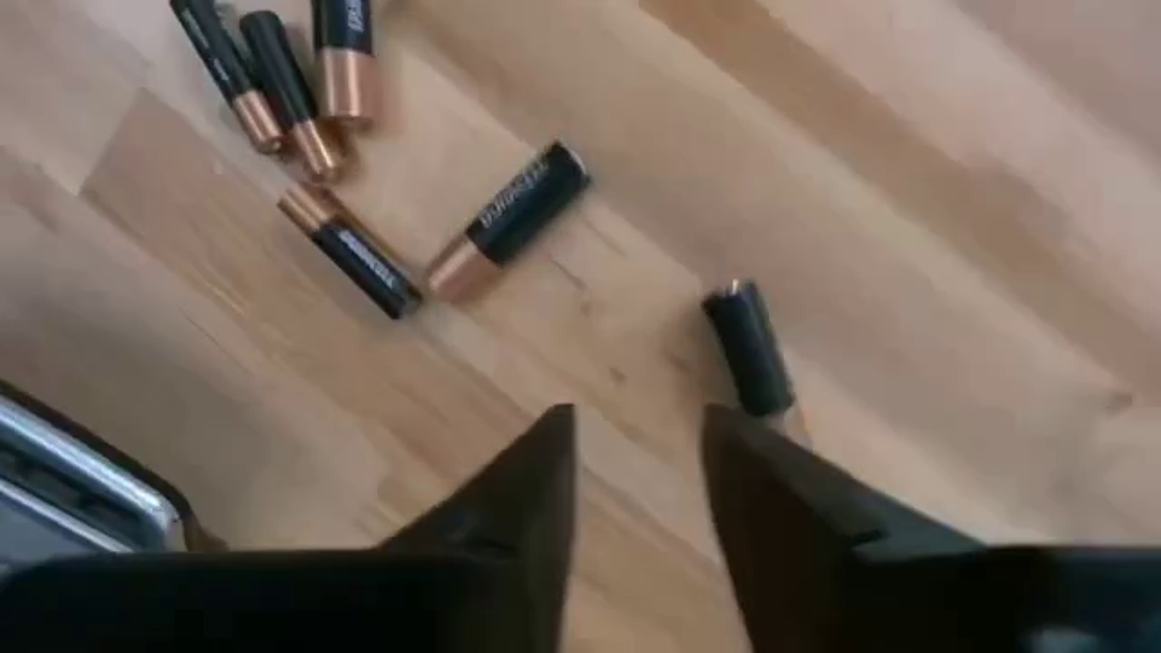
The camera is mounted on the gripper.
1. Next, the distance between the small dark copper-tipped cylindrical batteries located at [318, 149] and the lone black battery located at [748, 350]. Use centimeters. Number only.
12.1
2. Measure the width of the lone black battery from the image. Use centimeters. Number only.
1.3
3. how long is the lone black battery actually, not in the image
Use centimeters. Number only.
3.5
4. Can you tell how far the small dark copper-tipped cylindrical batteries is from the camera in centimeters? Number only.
15.1
